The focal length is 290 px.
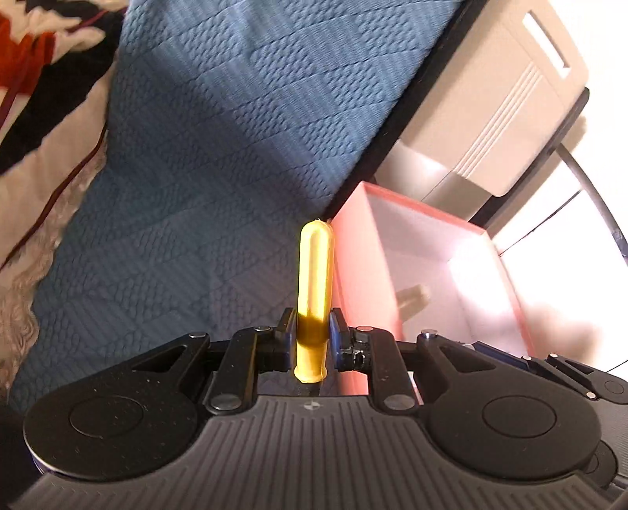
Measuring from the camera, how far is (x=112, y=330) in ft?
0.73

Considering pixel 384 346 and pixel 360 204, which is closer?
pixel 384 346

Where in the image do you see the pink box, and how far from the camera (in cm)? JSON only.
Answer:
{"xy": [353, 251], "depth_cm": 36.9}

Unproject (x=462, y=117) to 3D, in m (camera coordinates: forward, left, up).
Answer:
(0.338, -0.206, 0.179)

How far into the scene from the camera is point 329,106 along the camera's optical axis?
32.5 centimetres

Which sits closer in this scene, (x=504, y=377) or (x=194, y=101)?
(x=504, y=377)

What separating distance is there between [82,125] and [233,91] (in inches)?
7.49

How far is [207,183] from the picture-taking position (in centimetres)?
39.1

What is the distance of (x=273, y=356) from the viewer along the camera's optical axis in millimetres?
97

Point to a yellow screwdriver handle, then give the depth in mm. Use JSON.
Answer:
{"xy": [314, 271], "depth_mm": 129}

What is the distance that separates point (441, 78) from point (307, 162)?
0.21 m

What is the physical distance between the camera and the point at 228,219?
1.270 feet

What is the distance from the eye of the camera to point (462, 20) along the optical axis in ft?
0.74

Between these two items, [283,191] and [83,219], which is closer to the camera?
[83,219]

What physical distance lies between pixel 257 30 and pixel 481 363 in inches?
13.16

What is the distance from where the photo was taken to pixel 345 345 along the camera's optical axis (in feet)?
0.34

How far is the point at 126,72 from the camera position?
0.25m

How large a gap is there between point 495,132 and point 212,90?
39.7 centimetres

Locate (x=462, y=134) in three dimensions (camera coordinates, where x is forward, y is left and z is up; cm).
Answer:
(36.1, -21.6, 16.2)
